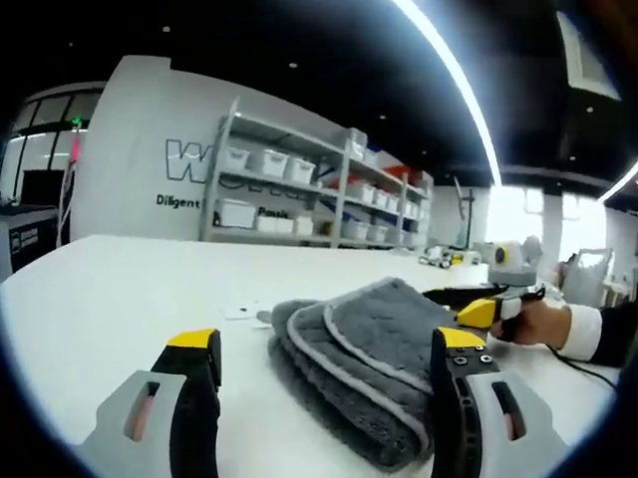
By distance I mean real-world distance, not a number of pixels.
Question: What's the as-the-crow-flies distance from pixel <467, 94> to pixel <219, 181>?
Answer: 3054 millimeters.

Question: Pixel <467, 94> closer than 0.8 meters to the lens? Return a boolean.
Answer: False

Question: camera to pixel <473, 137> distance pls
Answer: 2802 millimeters.

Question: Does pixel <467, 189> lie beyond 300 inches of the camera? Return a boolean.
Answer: False

